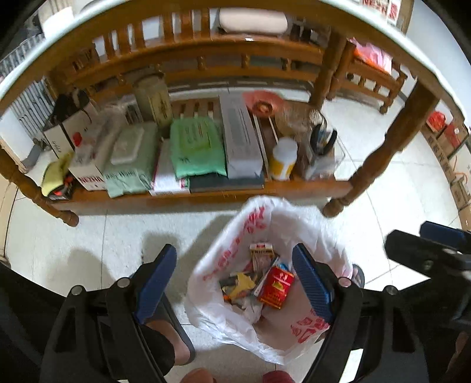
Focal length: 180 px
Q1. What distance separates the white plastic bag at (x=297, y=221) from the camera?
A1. 289 mm

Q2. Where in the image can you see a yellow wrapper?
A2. (x=243, y=283)

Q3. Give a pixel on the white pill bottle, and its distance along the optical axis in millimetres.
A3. (x=284, y=159), 324 mm

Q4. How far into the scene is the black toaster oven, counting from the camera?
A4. not in frame

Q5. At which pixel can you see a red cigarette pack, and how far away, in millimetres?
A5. (x=277, y=287), 353 mm

